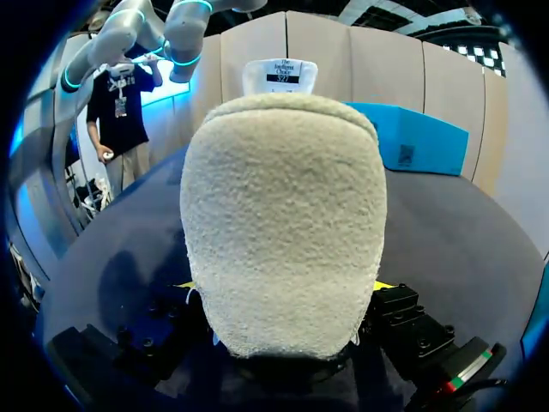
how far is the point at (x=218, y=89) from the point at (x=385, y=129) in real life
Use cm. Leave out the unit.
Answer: 185.6
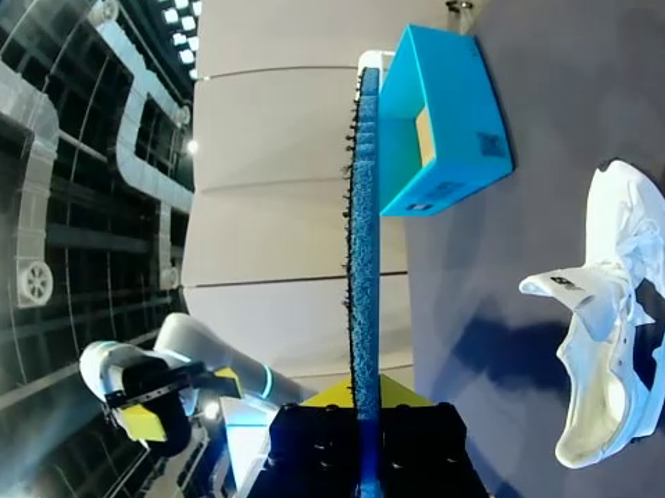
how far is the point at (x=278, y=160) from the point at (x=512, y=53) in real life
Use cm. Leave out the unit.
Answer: 166.2
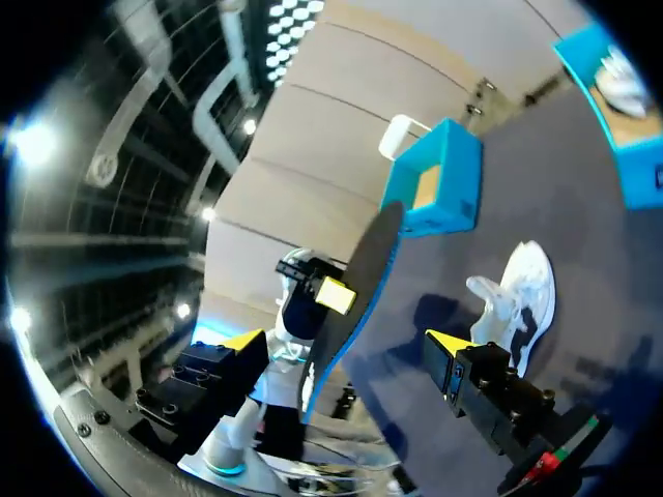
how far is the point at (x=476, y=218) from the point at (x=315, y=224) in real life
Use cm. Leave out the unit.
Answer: 141.0
